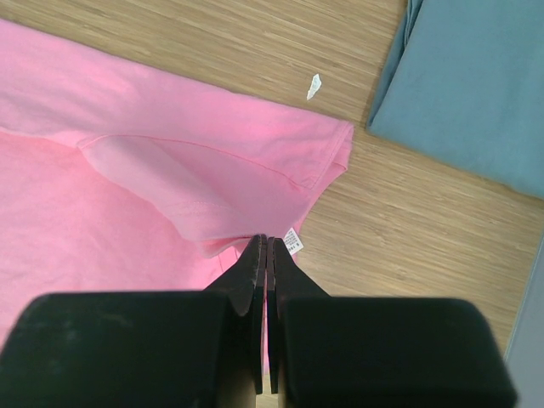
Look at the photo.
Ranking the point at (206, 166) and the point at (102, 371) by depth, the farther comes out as the point at (206, 166).
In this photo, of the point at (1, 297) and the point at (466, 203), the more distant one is the point at (466, 203).
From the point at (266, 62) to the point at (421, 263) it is 10.6 in.
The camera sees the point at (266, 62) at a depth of 13.5 in.
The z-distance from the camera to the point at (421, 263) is 14.2 in.
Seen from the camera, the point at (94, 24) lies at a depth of 12.7 in.
